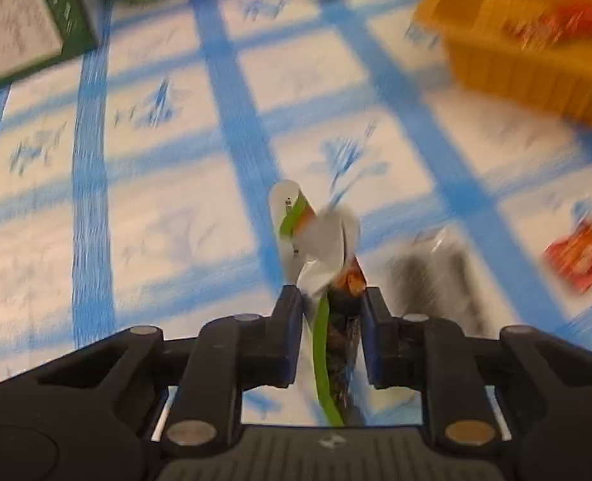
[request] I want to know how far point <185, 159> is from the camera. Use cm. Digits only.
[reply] 32.6
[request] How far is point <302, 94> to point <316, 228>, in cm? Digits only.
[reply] 21.6
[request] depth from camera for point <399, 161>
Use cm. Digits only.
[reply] 30.2
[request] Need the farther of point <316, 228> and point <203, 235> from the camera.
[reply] point <203, 235>
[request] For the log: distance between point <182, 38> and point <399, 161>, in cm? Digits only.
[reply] 24.9
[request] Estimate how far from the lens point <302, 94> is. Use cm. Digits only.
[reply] 34.8
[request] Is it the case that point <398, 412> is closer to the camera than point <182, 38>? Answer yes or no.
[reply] Yes.
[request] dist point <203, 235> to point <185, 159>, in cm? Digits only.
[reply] 6.8
